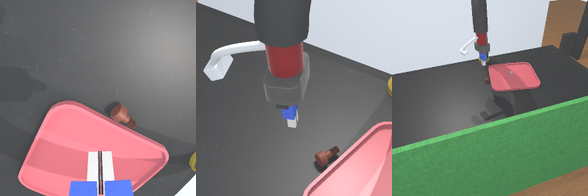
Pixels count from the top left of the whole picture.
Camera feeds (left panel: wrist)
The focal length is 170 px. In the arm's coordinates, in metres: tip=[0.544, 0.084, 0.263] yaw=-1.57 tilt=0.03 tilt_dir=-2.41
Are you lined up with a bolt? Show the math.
Bolt: at (122, 116)
Where the gripper would land: (96, 87)
Offset right in the image ≈ 0.044 m
Offset up in the image ≈ -0.043 m
Image right, in the arm's axes = (cos(yaw), sin(yaw)) = (cos(-1.57), sin(-1.57)) = (0.001, -1.000)
Image up, in the arm's axes = (-sin(yaw), cos(yaw)) = (1.000, 0.001)
Move = offset right · image right + offset up · image up = 0.044 · (0.001, -1.000) + (-0.043) · (1.000, 0.001) = (-0.043, -0.044) m
Target = tip + move = (0.544, 0.084) + (-0.043, -0.044) = (0.501, 0.040) m
Distance to move = √((-0.043)² + (-0.044)²) = 0.062 m
Lined up (within 0.02 m)? 0.062 ≥ 0.02, so no
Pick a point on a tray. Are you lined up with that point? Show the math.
Tray: at (72, 147)
Where the gripper would land: (96, 87)
Offset right in the image ≈ -0.055 m
Offset up in the image ≈ -0.136 m
Image right, in the arm's axes = (cos(yaw), sin(yaw)) = (cos(-1.57), sin(-1.57)) = (0.001, -1.000)
Image up, in the arm's axes = (-sin(yaw), cos(yaw)) = (1.000, 0.001)
Move = offset right · image right + offset up · image up = -0.055 · (0.001, -1.000) + (-0.136) · (1.000, 0.001) = (-0.136, 0.055) m
Target = tip + move = (0.544, 0.084) + (-0.136, 0.055) = (0.408, 0.139) m
Distance to move = √((-0.136)² + 0.055²) = 0.147 m
Lined up (within 0.02 m)? 0.147 ≥ 0.02, so no
